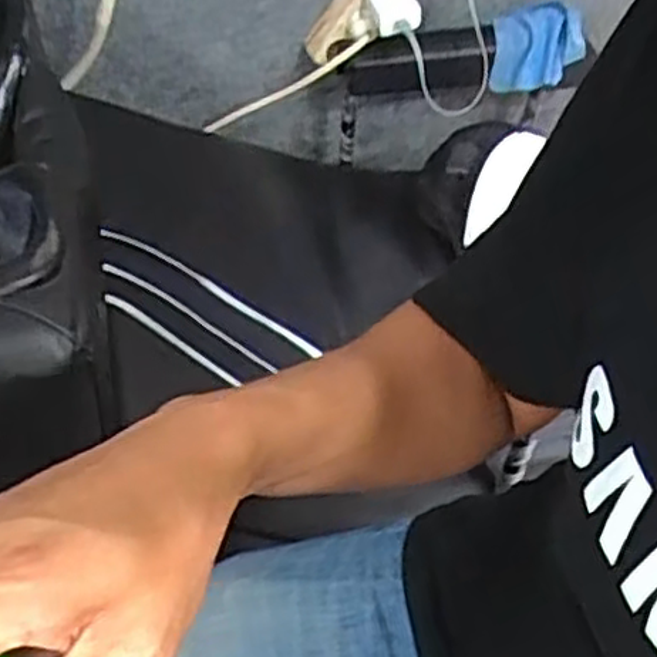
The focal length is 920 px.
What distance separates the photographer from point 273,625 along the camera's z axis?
65.7cm

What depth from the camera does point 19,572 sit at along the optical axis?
272mm

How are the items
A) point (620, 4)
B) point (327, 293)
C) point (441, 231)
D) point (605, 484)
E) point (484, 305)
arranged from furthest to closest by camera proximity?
point (620, 4) → point (441, 231) → point (327, 293) → point (484, 305) → point (605, 484)

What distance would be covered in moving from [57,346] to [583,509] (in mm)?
350

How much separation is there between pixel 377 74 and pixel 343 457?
78.9cm

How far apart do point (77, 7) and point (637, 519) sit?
0.913 metres

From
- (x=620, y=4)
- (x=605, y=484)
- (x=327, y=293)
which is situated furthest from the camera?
(x=620, y=4)

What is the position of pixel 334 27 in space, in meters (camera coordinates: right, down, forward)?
(0.008, -0.356, 1.086)

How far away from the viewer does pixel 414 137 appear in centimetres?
129.0

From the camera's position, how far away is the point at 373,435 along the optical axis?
16.53 inches

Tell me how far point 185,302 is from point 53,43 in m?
0.388

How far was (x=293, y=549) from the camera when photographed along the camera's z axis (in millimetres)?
700

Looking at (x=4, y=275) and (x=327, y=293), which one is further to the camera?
(x=327, y=293)

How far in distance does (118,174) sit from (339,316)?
252 millimetres

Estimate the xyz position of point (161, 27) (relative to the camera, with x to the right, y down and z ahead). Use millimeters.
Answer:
(-195, -352, 1075)

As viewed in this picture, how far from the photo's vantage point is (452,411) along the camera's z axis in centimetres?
46.4

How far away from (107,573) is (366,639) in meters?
0.373

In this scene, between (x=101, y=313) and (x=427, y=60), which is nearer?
(x=101, y=313)

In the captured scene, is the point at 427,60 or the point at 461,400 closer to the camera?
the point at 461,400

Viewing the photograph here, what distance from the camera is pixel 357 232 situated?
1022 mm

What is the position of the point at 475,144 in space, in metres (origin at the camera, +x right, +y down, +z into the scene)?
(0.173, -0.216, 1.080)

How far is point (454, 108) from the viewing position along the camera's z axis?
1.139 meters

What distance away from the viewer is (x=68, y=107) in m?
0.863
